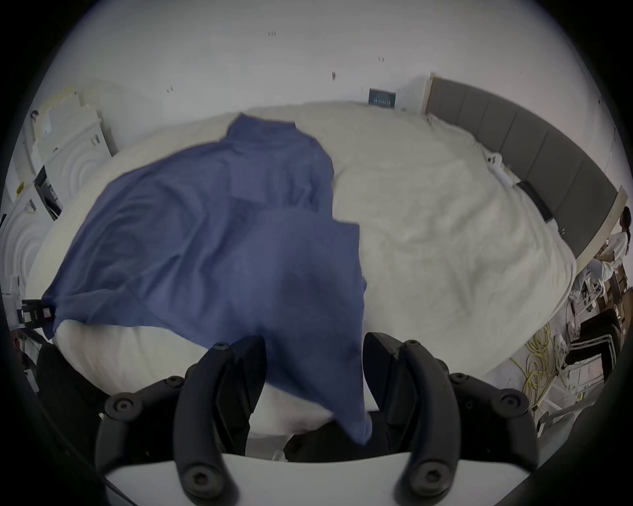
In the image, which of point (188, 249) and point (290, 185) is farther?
point (290, 185)

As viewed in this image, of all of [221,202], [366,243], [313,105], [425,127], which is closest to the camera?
[366,243]

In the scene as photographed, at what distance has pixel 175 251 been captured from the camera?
176 millimetres

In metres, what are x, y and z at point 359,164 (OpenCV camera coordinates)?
(0.078, -0.162, 0.311)

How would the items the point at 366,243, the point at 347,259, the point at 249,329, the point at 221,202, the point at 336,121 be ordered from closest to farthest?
the point at 249,329 → the point at 347,259 → the point at 366,243 → the point at 221,202 → the point at 336,121

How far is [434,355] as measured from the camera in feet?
0.407

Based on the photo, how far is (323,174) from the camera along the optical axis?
0.875ft

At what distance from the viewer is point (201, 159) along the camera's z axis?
30.1 centimetres

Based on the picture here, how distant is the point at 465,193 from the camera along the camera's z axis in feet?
0.923

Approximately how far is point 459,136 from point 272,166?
2.570ft

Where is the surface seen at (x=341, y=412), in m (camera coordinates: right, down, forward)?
(0.018, 0.116, 0.104)

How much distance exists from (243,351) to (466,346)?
0.185 meters

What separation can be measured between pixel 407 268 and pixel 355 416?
0.146 metres

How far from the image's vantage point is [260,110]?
683 millimetres

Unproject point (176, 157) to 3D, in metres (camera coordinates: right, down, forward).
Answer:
(-0.330, -0.227, 0.322)

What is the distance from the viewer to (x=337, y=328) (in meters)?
0.147

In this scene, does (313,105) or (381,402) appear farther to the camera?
(313,105)

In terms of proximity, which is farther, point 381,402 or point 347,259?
point 347,259

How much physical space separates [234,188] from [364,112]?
0.701m

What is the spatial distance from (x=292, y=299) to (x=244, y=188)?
0.594 ft

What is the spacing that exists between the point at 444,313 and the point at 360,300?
8.6 centimetres

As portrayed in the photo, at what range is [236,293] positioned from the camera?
15.9cm

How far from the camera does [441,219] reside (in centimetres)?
22.8
